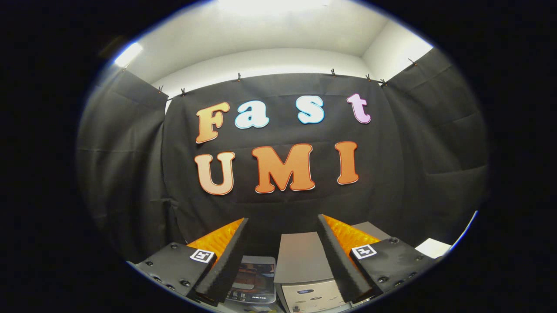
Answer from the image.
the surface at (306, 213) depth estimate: 0.67 m.
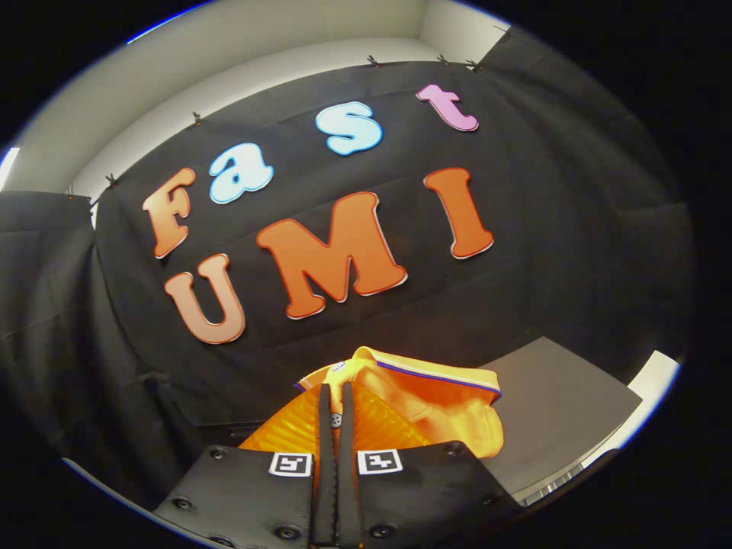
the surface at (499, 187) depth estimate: 0.73 m.
